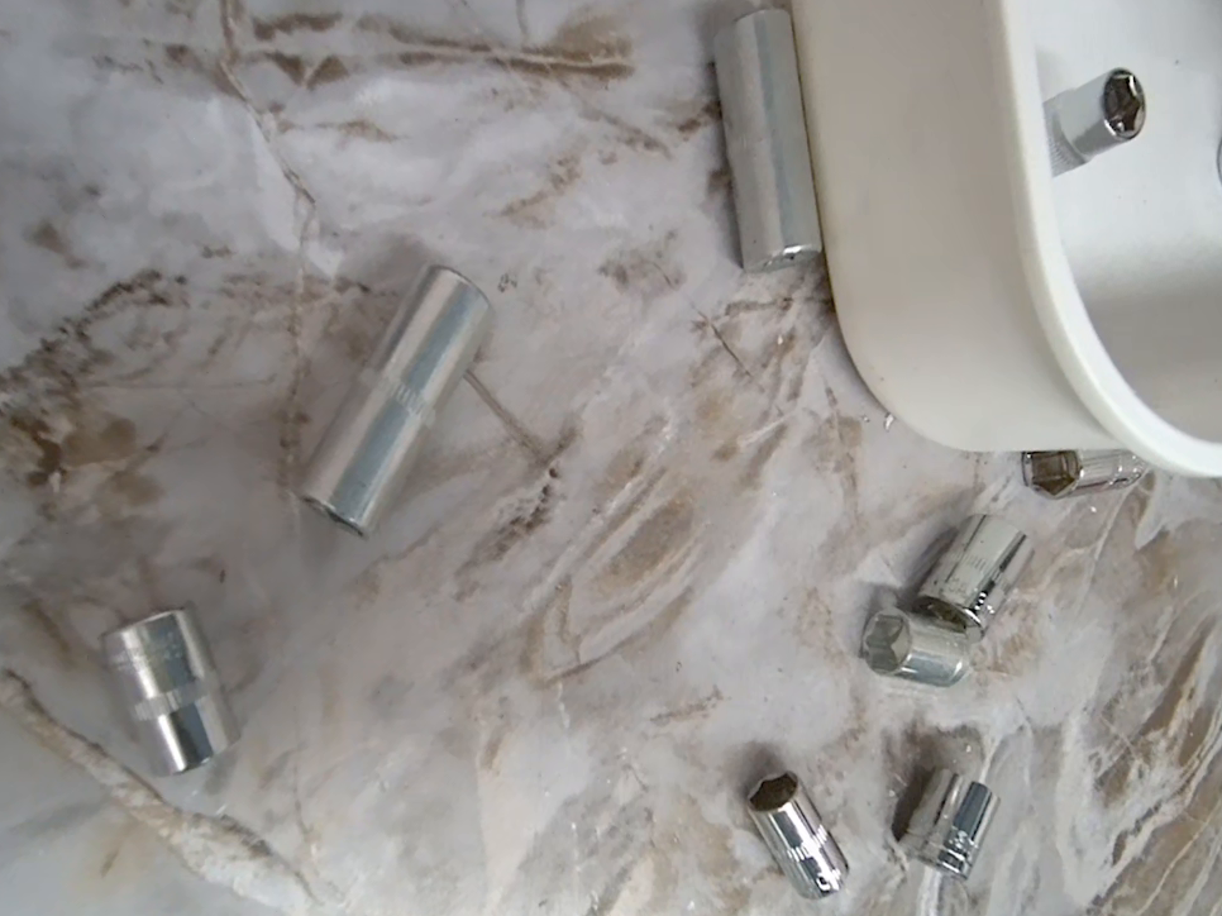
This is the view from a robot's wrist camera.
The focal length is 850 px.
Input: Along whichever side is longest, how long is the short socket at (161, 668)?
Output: I'd put the short socket at (161, 668) at 0.024 metres.
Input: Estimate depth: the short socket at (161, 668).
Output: Depth: 0.141 metres.
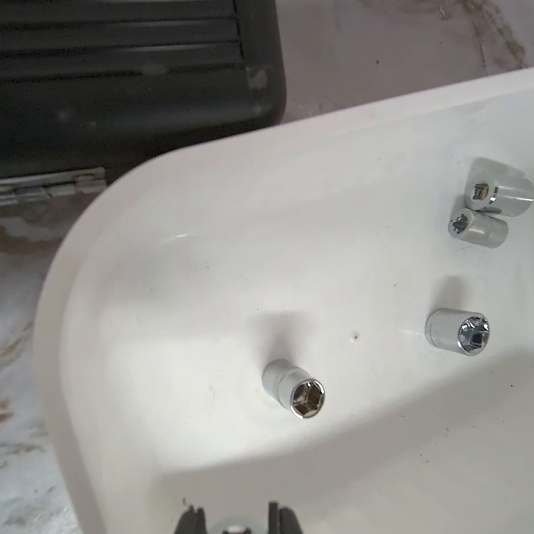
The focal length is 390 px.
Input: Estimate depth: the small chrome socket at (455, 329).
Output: Depth: 0.182 metres.
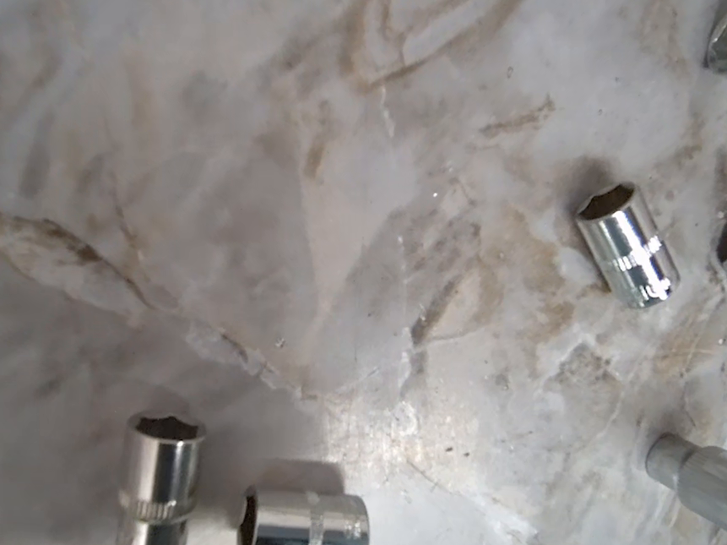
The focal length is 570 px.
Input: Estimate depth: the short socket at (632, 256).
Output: Depth: 0.125 metres.
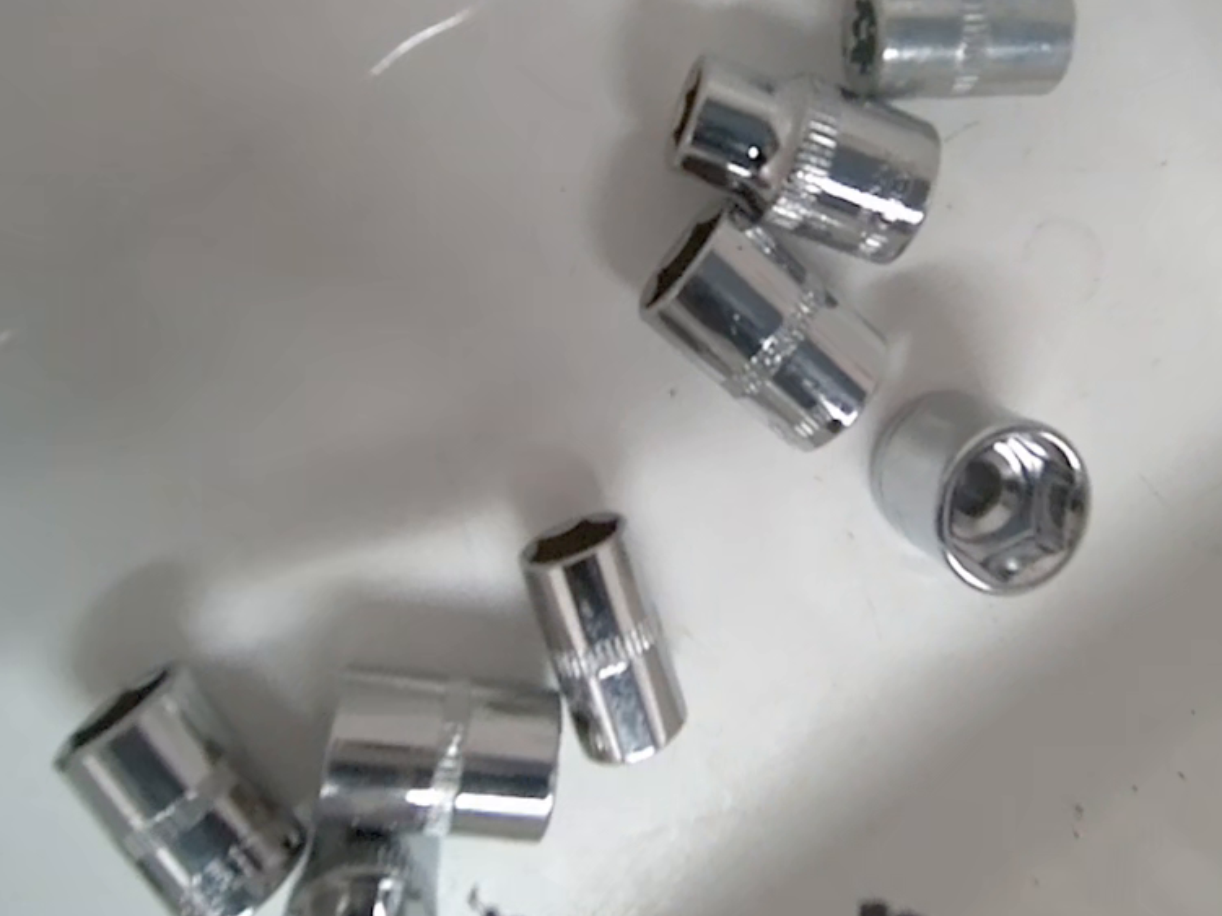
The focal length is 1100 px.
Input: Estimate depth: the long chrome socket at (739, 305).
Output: Depth: 0.119 metres.
